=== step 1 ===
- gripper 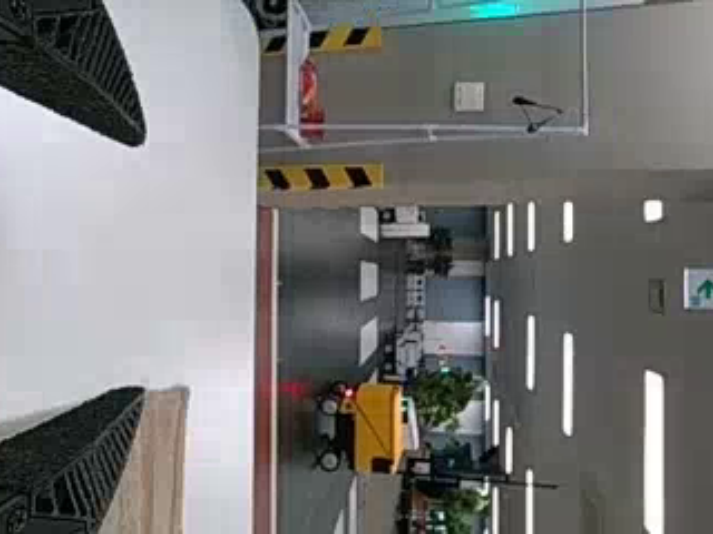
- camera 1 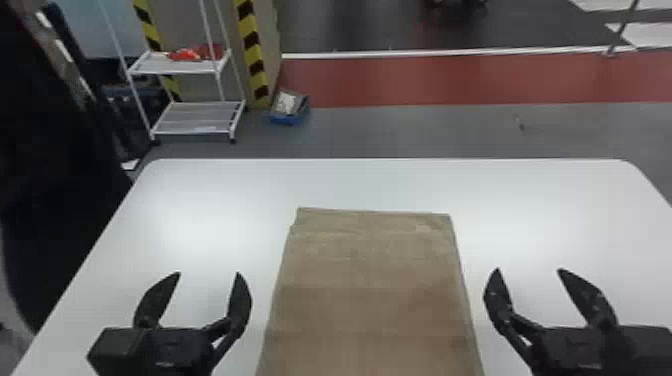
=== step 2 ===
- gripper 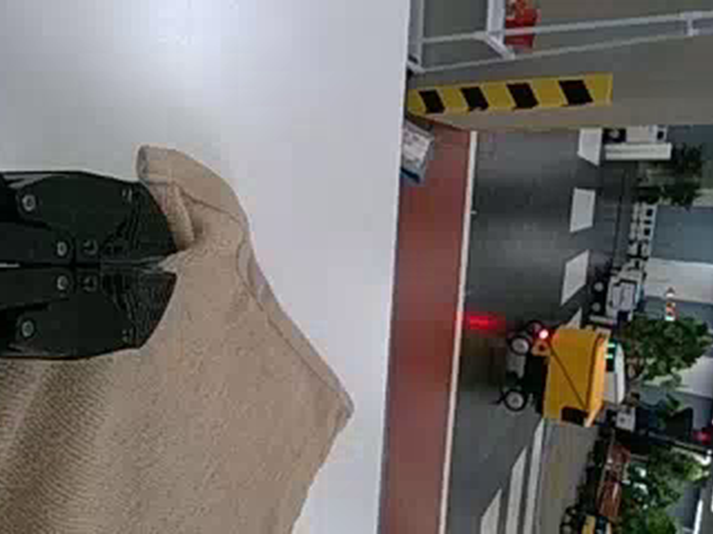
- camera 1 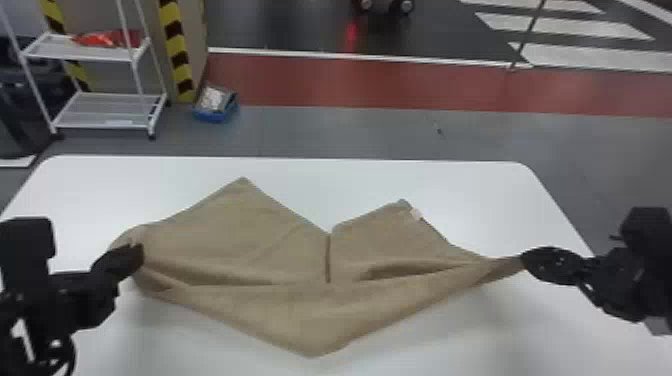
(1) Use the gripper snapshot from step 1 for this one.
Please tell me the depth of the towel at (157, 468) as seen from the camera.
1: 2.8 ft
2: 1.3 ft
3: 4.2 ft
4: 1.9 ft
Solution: 2
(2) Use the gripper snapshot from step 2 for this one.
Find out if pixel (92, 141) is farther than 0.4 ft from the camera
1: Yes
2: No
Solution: 1
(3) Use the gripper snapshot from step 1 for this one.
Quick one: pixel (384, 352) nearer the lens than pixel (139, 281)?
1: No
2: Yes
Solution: 1
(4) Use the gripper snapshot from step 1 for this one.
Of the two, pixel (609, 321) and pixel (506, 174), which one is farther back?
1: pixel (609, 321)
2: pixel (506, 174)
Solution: 1
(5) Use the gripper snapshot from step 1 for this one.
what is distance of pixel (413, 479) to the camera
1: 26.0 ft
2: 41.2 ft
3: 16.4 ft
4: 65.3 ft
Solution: 2
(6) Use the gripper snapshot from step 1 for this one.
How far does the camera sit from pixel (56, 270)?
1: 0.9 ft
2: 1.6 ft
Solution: 1
